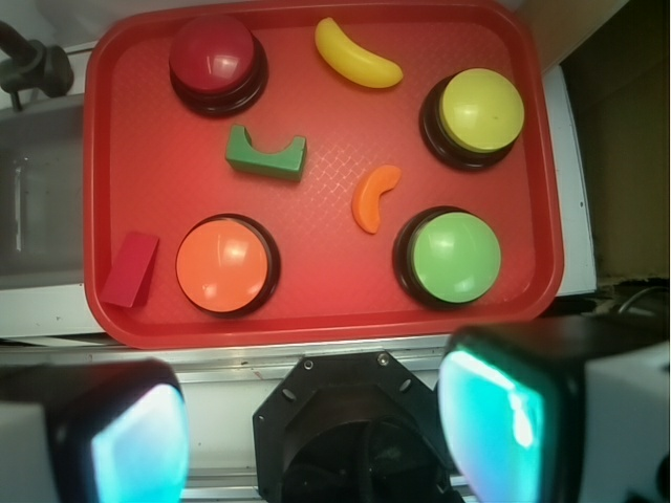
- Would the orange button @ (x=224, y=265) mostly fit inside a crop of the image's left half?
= yes
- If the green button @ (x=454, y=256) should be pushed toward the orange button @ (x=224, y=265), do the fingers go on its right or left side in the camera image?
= right
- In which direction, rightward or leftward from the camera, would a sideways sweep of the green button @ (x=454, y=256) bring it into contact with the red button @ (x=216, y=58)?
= leftward
